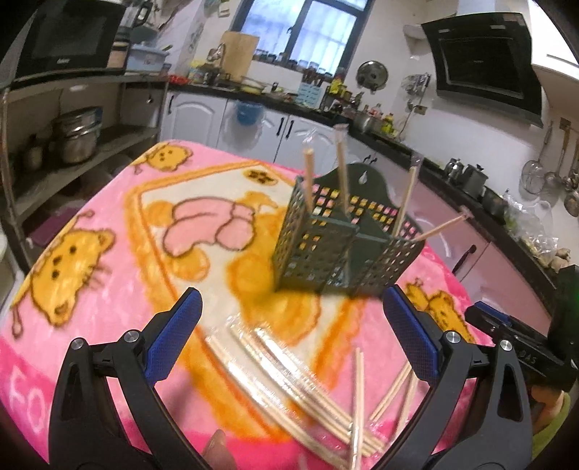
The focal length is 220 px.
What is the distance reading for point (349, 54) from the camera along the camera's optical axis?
1.523 metres

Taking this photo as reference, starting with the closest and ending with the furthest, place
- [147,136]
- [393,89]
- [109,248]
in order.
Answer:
[109,248] < [147,136] < [393,89]

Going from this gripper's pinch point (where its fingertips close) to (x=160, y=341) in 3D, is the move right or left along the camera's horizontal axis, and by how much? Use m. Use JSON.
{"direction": "left", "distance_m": 0.047}

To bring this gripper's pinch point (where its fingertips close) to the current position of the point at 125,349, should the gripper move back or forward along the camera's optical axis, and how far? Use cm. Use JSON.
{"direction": "back", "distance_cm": 7.6}

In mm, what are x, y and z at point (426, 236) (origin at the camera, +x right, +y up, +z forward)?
(174, -7, 245)

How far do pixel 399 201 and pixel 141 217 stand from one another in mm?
861

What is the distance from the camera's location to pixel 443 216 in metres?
0.587

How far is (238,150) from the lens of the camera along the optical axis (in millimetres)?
1394

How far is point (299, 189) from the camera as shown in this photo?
0.241 meters

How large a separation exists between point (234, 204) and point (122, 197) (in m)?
0.210

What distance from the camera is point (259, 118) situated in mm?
1256

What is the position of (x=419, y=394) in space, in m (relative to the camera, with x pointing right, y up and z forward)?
(0.156, -0.197, 0.177)

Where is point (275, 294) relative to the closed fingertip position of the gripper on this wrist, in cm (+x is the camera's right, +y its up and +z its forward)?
(-1.7, -4.2, 12.8)

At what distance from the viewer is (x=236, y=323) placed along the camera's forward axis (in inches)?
8.23

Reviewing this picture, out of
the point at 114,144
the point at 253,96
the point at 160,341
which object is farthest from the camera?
the point at 253,96

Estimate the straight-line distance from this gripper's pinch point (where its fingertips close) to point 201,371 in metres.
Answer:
0.119

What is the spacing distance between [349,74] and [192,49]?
1378 millimetres

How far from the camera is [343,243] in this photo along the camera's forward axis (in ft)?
0.784

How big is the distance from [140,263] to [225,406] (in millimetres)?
185

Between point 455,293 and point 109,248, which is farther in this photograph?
point 455,293

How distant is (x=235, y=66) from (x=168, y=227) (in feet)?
5.863

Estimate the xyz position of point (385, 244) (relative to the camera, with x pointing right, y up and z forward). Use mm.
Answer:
(114, -17, 245)

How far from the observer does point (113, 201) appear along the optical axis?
0.938 feet

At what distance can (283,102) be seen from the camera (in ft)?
4.166

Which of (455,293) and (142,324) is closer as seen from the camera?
(142,324)

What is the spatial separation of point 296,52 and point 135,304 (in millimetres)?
2162

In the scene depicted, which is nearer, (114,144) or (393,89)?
(114,144)
